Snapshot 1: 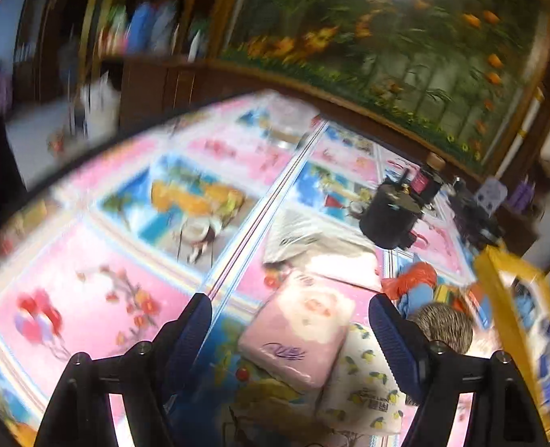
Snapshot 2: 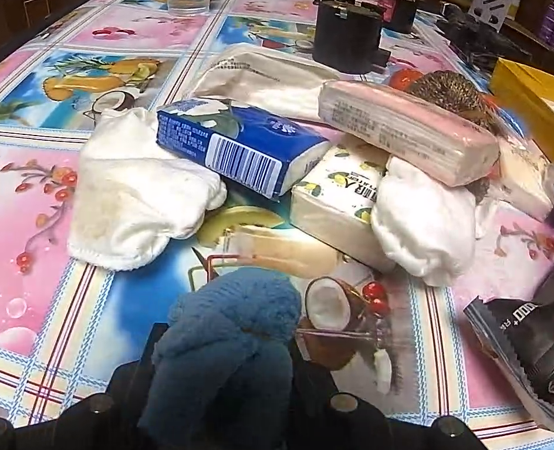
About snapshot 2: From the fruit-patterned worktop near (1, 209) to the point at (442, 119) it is 21 cm.
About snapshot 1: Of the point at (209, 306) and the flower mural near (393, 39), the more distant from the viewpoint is the flower mural near (393, 39).
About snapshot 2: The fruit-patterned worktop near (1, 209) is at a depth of 15 cm.
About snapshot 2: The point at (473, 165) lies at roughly 13 cm from the camera.
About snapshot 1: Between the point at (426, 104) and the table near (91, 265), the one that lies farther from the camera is the point at (426, 104).
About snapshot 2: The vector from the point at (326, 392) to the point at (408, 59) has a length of 39 cm.
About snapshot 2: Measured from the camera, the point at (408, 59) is 36 cm away.
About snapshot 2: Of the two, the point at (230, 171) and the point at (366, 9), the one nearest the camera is the point at (230, 171).
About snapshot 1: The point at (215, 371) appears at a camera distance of 13 cm.
